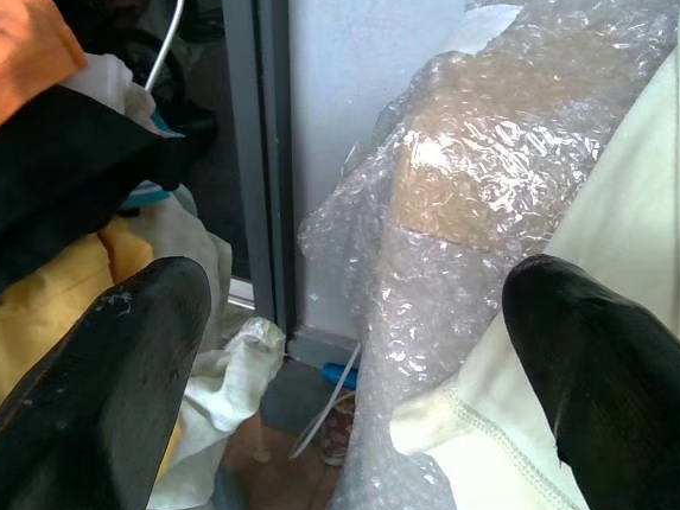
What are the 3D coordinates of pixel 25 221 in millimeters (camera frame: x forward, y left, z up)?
(226, 149, 16)

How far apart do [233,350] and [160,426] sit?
0.690ft

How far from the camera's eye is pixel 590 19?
0.601 ft

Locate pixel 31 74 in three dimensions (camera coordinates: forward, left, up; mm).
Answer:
(229, 149, 87)

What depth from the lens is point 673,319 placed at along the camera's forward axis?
0.502 ft

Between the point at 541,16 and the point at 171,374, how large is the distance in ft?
0.629

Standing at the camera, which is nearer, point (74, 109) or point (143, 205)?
point (74, 109)

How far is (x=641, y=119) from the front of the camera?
6.02 inches

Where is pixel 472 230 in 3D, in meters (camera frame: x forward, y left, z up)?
(0.184, -0.050, 0.009)

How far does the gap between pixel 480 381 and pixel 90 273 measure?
0.650 feet

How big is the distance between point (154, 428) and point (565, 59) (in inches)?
7.05

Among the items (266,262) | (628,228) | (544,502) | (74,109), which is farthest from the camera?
(266,262)

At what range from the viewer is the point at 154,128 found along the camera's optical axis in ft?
1.062

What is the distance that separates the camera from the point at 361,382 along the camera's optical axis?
260mm

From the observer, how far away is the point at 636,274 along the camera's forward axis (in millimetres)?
156

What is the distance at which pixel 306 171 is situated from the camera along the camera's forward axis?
802 millimetres

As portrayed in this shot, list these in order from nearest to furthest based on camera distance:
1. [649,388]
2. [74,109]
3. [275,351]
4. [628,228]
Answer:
[649,388] → [628,228] → [74,109] → [275,351]

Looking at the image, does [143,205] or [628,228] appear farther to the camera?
[143,205]

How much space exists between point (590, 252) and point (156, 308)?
141mm

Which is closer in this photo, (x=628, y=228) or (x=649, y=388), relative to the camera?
(x=649, y=388)

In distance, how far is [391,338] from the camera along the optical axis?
0.224m

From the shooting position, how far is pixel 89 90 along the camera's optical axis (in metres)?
0.264

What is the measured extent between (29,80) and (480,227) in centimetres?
22.0
